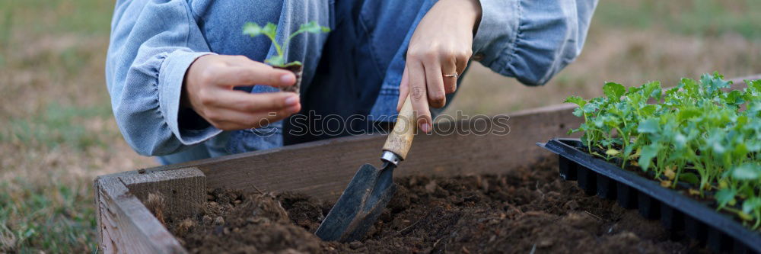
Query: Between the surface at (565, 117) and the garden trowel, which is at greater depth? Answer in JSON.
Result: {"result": "surface at (565, 117)"}
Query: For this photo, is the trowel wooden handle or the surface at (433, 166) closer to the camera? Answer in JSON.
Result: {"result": "trowel wooden handle"}
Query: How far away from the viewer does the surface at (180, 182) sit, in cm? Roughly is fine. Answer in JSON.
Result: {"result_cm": 108}
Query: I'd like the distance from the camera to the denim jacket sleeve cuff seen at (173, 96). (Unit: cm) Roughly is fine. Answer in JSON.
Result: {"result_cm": 106}
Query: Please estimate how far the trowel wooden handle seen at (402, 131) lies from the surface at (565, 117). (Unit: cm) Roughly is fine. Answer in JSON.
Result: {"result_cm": 40}
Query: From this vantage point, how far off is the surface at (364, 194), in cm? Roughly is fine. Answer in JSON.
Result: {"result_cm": 108}
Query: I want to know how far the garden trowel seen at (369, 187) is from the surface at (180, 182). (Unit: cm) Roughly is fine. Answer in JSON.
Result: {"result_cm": 22}
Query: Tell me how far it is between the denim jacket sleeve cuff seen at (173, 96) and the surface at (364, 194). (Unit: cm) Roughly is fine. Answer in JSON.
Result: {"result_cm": 24}
